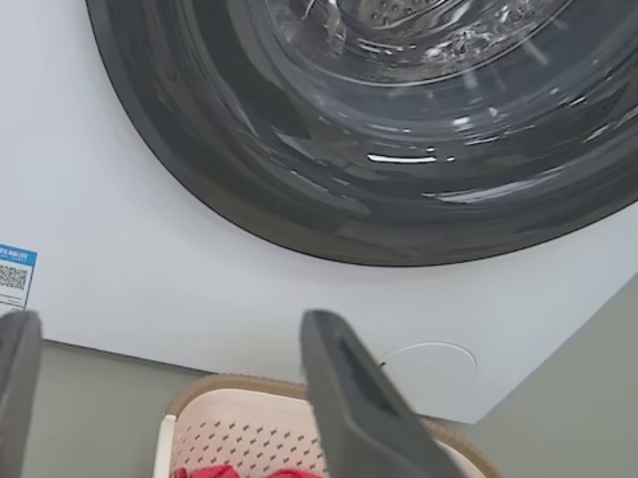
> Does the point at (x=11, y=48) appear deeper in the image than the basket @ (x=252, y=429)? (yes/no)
no
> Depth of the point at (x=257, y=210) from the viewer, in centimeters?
~49.8 cm
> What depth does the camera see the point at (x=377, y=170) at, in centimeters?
~50.8 cm
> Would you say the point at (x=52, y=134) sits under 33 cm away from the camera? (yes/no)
no
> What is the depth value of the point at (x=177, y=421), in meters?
~0.489 m
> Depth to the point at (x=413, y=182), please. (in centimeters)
~51.9 cm
